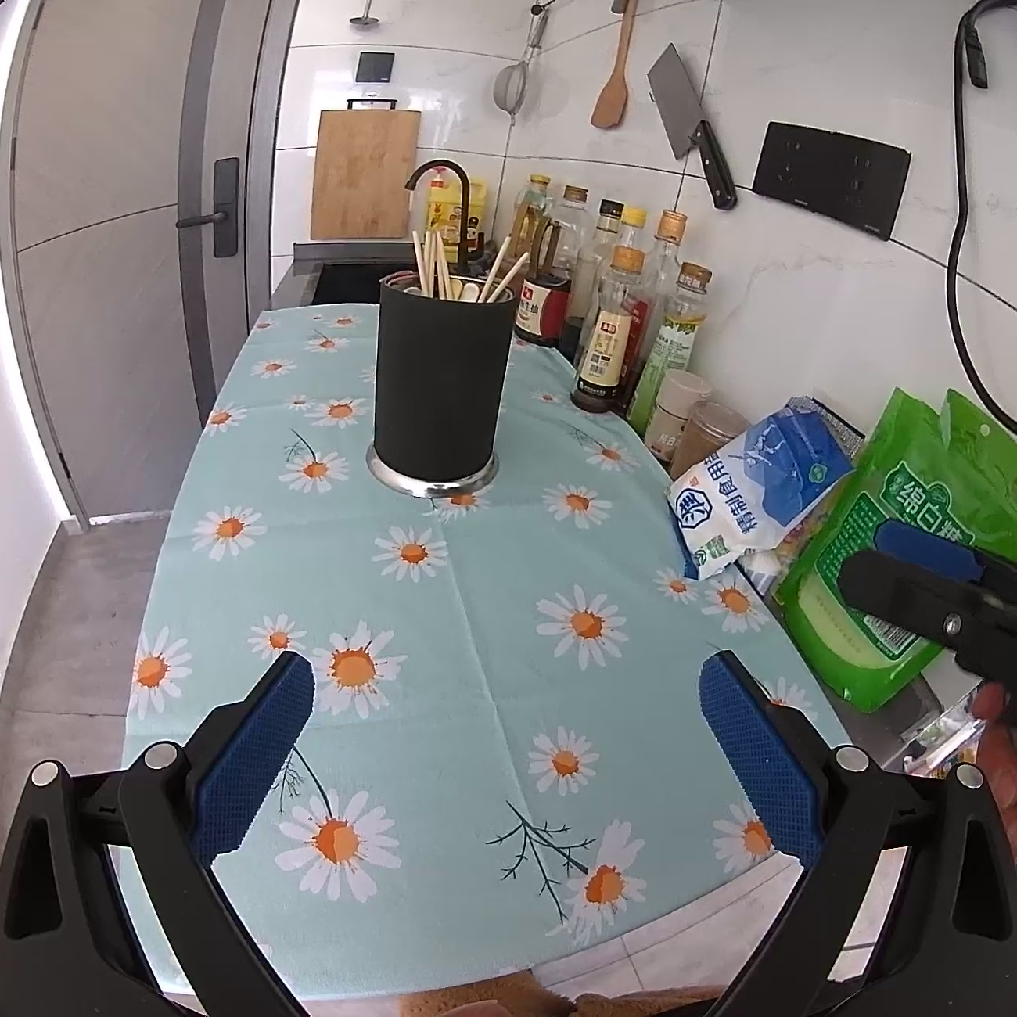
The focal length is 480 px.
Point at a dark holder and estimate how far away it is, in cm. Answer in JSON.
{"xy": [440, 351], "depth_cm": 32.7}
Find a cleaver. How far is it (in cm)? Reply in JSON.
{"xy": [688, 128], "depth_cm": 41.4}
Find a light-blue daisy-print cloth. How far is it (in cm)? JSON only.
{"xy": [505, 781], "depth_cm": 23.4}
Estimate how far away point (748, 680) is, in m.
0.093
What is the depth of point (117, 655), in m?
1.039
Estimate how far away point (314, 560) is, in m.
0.327
